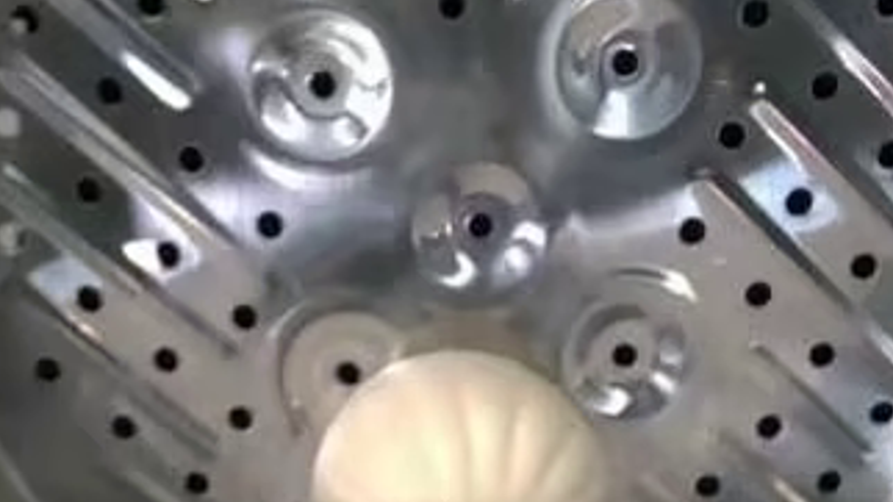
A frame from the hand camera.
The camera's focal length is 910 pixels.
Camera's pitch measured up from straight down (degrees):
14°
